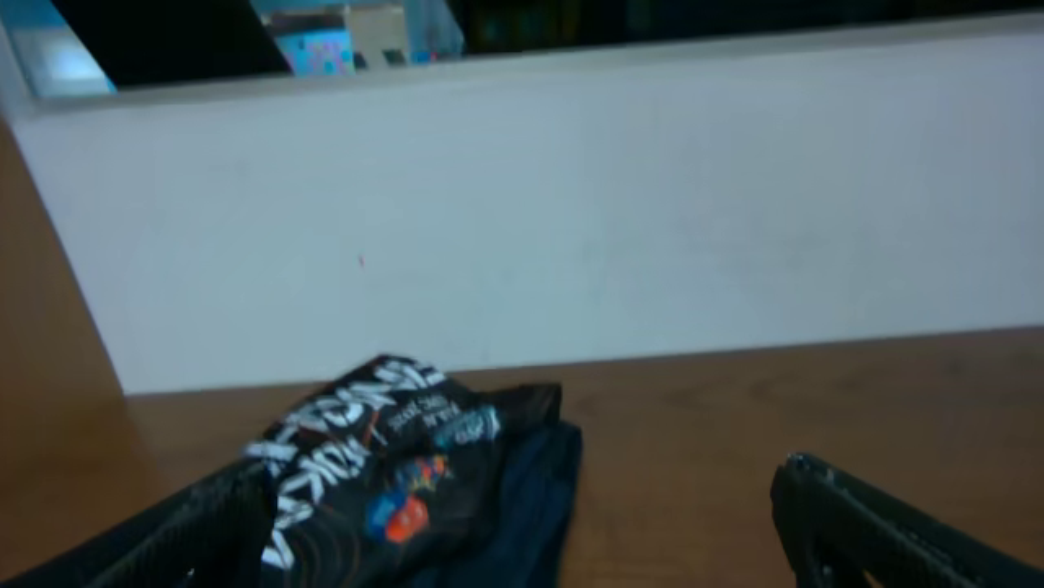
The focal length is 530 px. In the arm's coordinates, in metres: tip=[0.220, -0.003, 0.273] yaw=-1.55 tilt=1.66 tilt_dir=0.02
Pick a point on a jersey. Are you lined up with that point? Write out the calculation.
Jersey: pixel (410, 476)
Spot straight below the gripper: below the picture
Gap right in the picture ≈ -0.092 m
Gap up in the picture ≈ 0.227 m
Picture right, in the arm's axes = (cos(yaw), sin(yaw)) = (cos(-1.55), sin(-1.55)) = (0.021, -1.000)
Picture up, in the arm's axes = (-sin(yaw), cos(yaw)) = (1.000, 0.021)
Move = gap right · picture right + gap up · picture up = -0.092 · (0.021, -1.000) + 0.227 · (1.000, 0.021) = (0.225, 0.097) m
Goal = tip + move = (0.220, -0.003) + (0.225, 0.097) = (0.445, 0.094) m
Length of the move = √(0.225² + 0.097²) = 0.245 m
Lined up (within 0.02 m)? 0.245 ≥ 0.02, so no
